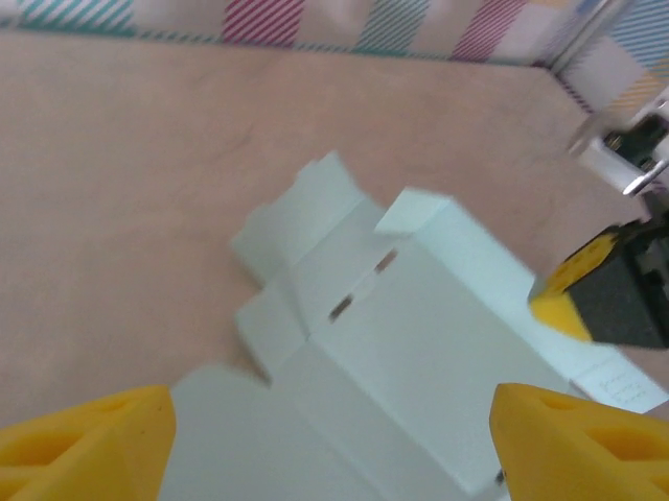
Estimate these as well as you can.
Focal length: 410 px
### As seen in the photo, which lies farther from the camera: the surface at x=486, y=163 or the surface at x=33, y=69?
surface at x=486, y=163

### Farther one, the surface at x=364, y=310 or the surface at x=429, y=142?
surface at x=429, y=142

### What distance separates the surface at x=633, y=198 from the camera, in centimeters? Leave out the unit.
54.4

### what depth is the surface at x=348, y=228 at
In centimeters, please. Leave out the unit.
28.3

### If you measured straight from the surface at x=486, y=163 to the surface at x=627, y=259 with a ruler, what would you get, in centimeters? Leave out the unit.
27.8

